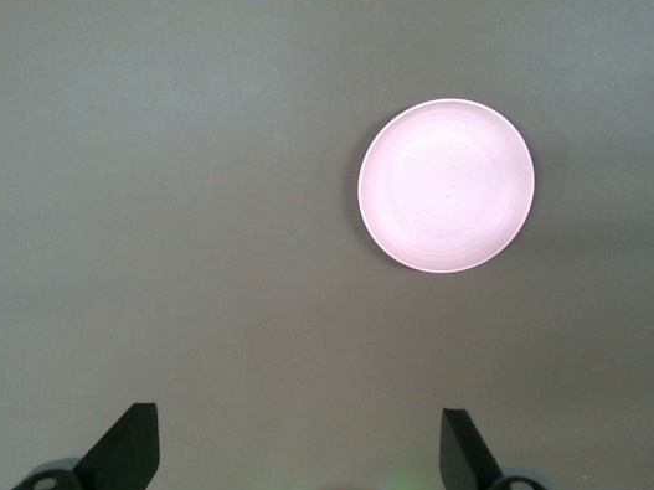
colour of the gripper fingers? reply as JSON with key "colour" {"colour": "black"}
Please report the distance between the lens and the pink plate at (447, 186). 566mm
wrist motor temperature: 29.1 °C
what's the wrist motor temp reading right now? 29.1 °C
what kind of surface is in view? It's a plain, smooth grey surface.
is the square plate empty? It's empty, but round, not square
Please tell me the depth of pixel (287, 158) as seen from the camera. 577mm
